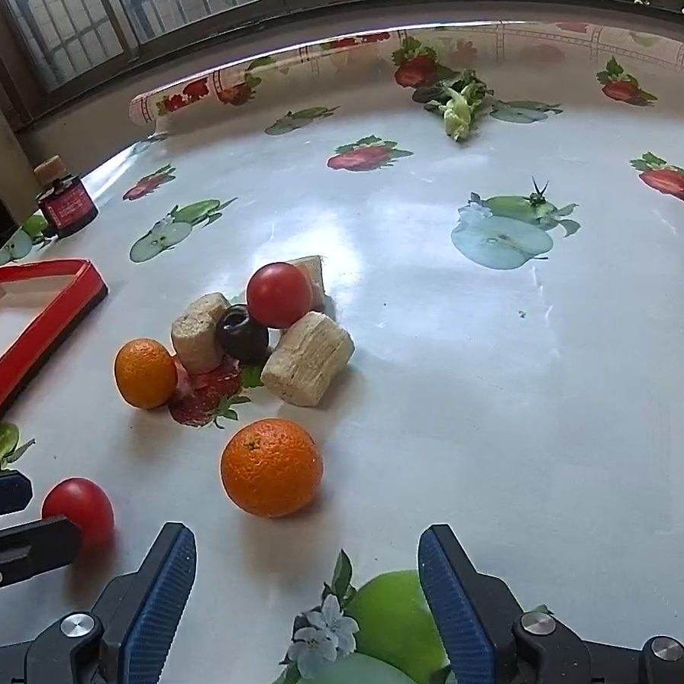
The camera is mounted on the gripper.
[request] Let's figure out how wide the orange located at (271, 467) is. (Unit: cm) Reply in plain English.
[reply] In reality, the orange located at (271, 467) is 3.6 cm wide.
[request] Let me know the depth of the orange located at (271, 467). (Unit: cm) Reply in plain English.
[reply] From where the picture was taken, the orange located at (271, 467) is about 15.6 cm away.
